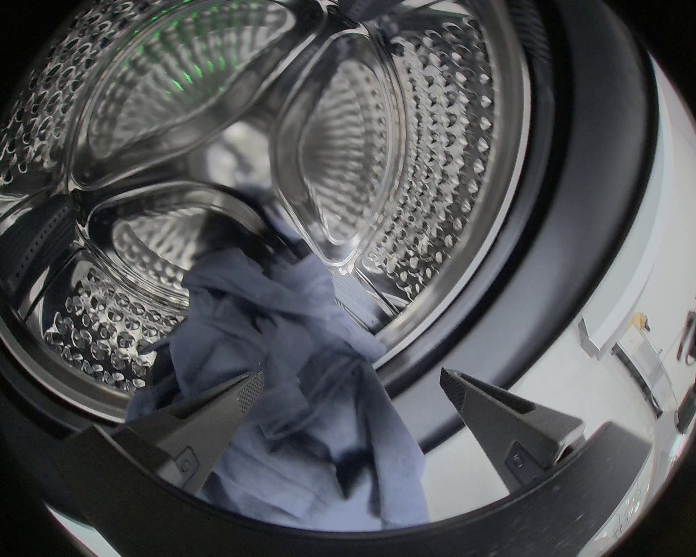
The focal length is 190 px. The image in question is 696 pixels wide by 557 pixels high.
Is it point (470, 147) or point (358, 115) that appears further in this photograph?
point (358, 115)

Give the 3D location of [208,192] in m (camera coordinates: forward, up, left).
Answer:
(0.184, 0.104, 0.169)

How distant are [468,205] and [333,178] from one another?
190mm

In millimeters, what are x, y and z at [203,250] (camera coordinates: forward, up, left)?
(223, 39, 203)

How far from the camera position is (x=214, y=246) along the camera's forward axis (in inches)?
8.96

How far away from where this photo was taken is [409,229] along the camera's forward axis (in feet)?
0.914

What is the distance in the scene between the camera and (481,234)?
11.5 centimetres

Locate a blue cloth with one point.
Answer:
(304,435)

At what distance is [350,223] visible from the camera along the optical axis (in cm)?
32.3

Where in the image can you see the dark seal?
(580,217)

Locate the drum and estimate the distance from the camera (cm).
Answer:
(435, 145), 20.8 cm

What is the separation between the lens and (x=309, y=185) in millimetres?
239

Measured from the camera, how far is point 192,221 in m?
0.197

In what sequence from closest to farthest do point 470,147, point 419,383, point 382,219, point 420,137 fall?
point 419,383 → point 470,147 → point 420,137 → point 382,219

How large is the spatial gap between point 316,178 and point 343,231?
0.107 metres

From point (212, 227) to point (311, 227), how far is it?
0.143 metres

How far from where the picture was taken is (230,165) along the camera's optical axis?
7.02 inches

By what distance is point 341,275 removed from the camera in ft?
1.130

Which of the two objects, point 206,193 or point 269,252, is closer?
point 206,193

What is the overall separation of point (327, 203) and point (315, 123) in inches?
4.58
